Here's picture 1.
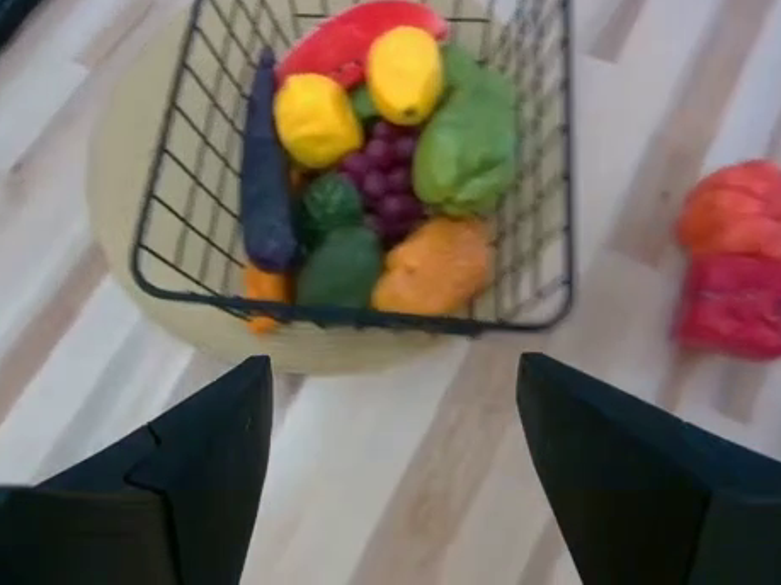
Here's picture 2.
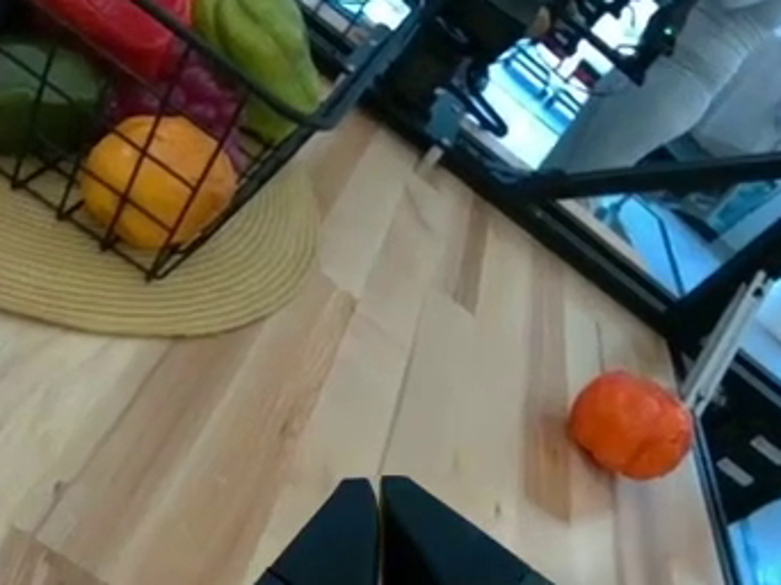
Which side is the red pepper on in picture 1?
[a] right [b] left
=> a
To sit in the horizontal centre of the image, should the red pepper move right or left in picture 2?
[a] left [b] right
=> b
